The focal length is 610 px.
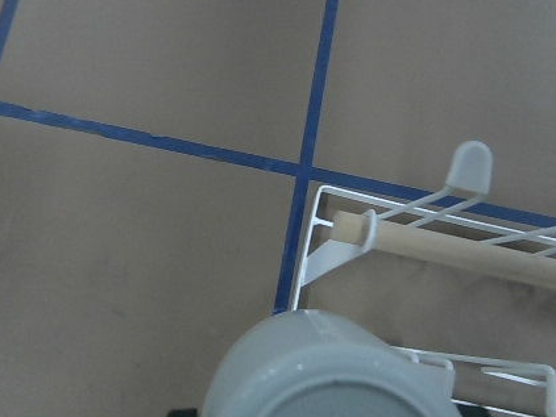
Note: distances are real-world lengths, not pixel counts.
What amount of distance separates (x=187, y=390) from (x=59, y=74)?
0.242 m

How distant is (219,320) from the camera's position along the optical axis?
1.360ft

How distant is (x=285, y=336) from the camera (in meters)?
0.164

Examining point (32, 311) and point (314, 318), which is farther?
point (32, 311)

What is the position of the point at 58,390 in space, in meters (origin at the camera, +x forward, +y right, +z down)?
(0.394, -0.142, 0.117)

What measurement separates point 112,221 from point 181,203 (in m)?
0.048

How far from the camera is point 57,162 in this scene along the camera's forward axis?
42.7cm

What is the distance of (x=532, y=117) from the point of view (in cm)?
47.5

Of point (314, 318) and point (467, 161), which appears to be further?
point (467, 161)

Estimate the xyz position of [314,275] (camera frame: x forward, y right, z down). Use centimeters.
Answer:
(37.2, 2.2, 4.1)

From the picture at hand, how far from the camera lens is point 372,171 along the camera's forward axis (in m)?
0.450

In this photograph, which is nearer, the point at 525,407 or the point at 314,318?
the point at 314,318

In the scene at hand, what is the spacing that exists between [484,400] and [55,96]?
1.216ft

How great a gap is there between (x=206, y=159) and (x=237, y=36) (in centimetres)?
10.2

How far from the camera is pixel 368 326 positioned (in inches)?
16.69

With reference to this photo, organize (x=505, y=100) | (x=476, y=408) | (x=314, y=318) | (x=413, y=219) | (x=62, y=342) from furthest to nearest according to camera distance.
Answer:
1. (x=505, y=100)
2. (x=413, y=219)
3. (x=62, y=342)
4. (x=314, y=318)
5. (x=476, y=408)

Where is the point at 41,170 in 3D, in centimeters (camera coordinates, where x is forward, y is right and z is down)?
(42.4, -16.4, -2.7)

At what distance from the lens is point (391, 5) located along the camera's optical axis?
0.484 m

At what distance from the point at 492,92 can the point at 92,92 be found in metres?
0.303

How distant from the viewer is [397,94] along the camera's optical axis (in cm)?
46.7

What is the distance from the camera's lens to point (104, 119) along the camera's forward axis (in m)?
0.438

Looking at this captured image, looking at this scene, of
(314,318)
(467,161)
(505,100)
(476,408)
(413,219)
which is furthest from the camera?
(505,100)
